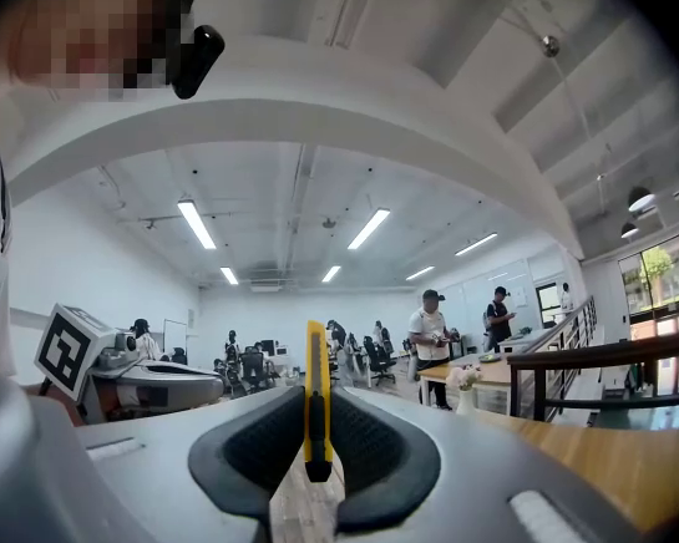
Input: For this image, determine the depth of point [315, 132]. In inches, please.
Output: 31.7 in, roughly.
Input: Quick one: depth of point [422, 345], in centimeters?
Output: Its depth is about 200.4 cm.
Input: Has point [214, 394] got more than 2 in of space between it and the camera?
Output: yes
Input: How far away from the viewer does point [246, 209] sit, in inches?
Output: That's 115.2 in.
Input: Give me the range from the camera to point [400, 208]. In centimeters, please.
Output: Close to 392.8 cm.
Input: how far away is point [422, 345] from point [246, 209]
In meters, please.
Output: They're about 3.301 m apart.
